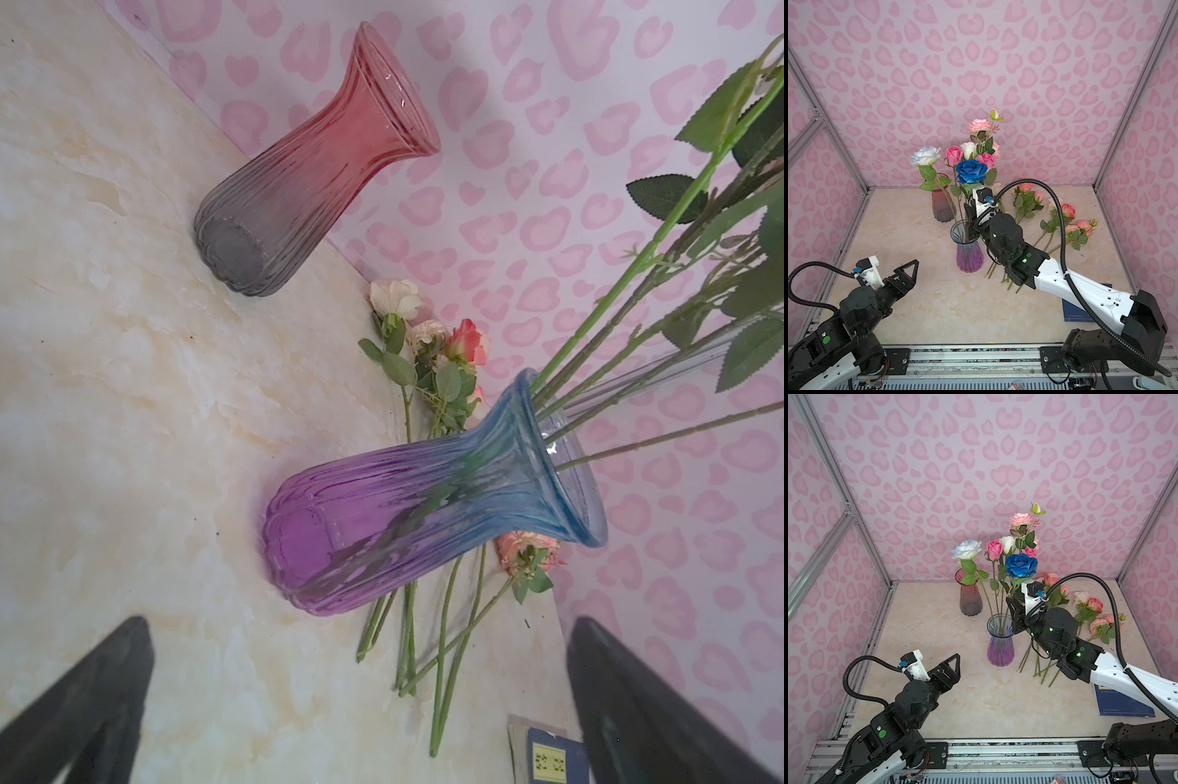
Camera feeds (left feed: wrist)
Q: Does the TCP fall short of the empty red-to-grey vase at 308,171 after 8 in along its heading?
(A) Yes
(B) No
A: A
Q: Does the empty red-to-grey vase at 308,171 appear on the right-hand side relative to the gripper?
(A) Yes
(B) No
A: B
